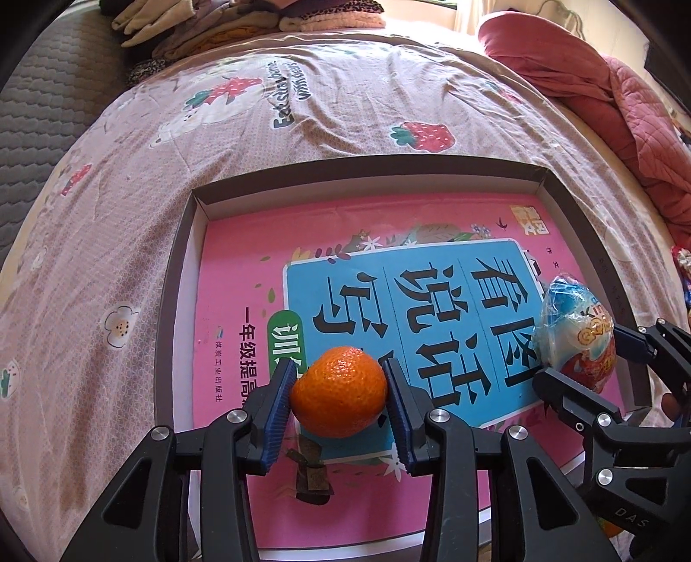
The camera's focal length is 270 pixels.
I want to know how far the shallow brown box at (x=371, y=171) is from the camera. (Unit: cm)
approx. 17.2 centimeters

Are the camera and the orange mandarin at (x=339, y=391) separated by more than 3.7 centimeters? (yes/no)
yes

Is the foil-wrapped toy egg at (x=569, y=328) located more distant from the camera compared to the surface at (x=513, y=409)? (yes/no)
no

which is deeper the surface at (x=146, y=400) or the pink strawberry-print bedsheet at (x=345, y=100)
the pink strawberry-print bedsheet at (x=345, y=100)

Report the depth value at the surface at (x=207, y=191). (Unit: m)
approx. 0.160 meters

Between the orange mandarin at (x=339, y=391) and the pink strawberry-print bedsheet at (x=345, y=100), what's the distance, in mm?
approx. 306 millimeters

